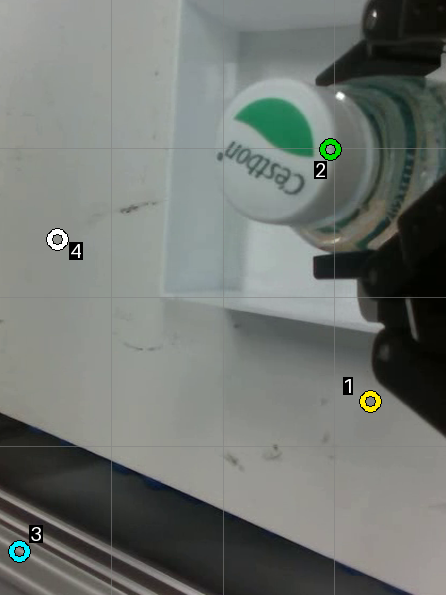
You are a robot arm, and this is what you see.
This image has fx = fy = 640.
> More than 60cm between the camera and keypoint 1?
No.
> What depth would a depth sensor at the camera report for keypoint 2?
13.7cm.
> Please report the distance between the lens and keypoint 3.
70.2cm.
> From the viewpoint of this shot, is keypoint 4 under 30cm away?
No.
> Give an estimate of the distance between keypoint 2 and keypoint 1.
33.6cm.
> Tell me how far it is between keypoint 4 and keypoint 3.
34.8cm.
